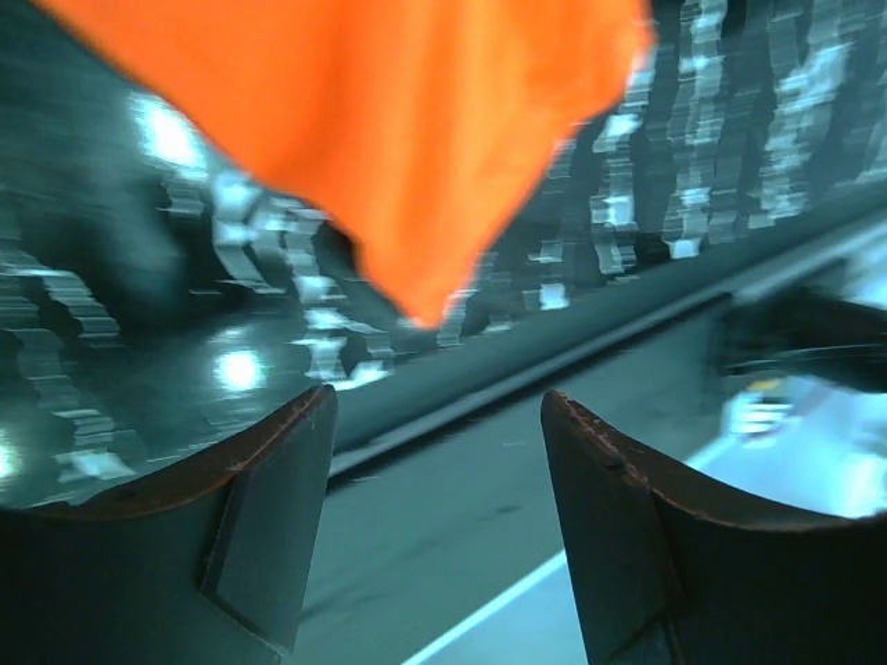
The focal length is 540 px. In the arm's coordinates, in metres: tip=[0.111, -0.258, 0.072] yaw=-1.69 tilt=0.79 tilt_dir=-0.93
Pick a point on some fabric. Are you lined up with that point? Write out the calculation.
Fabric: at (413, 117)
Spot straight below the gripper: (335, 338)
Gap right in the image ≈ 0.027 m
Gap up in the image ≈ 0.077 m
Image right, in the arm's axes = (cos(yaw), sin(yaw)) = (cos(-1.69), sin(-1.69)) = (-0.119, -0.993)
Image up, in the arm's axes = (-sin(yaw), cos(yaw)) = (0.993, -0.119)
Move = gap right · image right + gap up · image up = 0.027 · (-0.119, -0.993) + 0.077 · (0.993, -0.119) = (0.073, -0.036) m
New position = tip + move = (0.111, -0.258) + (0.073, -0.036) = (0.184, -0.294) m
Distance to move = √(0.073² + (-0.036)²) = 0.081 m
Lined up (within 0.02 m)? 0.081 ≥ 0.02, so no
